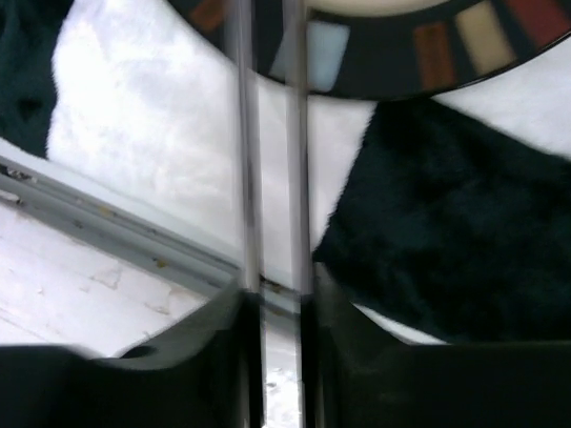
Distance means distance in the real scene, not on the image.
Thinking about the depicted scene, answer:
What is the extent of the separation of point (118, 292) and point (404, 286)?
0.182 meters

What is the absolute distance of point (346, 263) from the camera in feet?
0.701

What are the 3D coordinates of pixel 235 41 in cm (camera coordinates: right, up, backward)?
(-2.1, 7.2, -17.6)

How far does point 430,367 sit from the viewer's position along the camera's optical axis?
1.27 inches

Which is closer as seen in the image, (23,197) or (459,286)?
(459,286)

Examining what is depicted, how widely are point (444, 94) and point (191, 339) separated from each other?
5.80 inches

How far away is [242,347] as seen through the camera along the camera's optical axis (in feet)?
0.370

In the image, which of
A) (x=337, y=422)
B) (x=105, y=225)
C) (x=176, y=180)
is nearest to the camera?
(x=337, y=422)

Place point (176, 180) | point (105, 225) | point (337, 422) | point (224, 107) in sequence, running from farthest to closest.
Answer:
1. point (105, 225)
2. point (176, 180)
3. point (224, 107)
4. point (337, 422)

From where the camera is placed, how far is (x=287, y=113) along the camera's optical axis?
19.4cm

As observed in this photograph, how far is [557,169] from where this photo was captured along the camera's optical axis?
173mm

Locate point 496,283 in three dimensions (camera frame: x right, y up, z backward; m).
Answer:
(0.103, -0.034, -0.197)

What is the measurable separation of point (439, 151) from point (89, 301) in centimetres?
24.0

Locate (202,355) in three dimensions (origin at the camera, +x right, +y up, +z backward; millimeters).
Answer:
(-14, -25, -72)

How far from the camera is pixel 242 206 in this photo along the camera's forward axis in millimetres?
221

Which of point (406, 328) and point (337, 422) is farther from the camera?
point (406, 328)

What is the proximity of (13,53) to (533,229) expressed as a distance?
0.885 ft

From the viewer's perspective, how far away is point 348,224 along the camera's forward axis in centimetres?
20.6

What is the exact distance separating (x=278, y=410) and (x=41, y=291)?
183 mm

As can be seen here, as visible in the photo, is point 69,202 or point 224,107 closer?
point 224,107

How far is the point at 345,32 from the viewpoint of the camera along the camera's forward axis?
0.550 feet

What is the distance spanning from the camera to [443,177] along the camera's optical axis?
0.614ft

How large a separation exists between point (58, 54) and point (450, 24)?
18.6 cm
